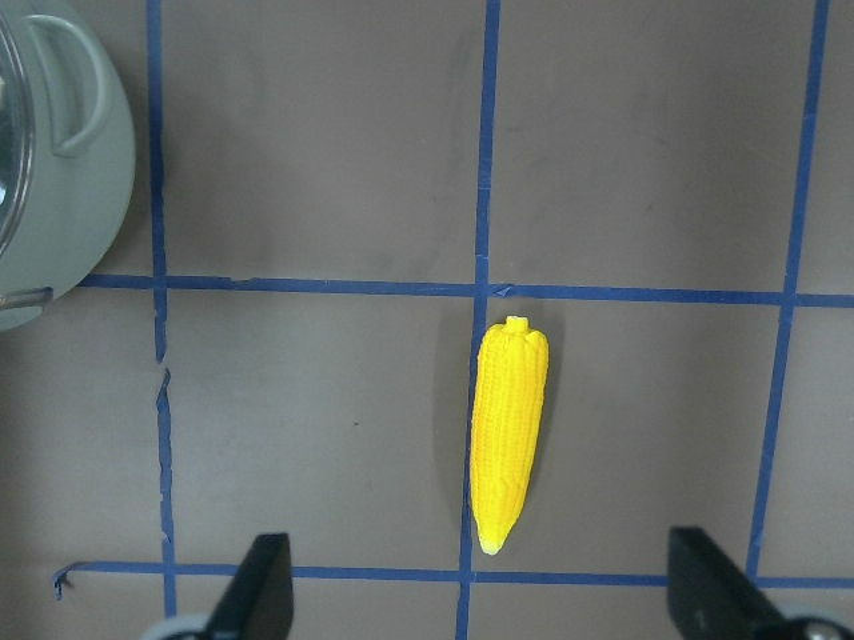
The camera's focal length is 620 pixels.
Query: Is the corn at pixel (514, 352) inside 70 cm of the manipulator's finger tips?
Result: yes
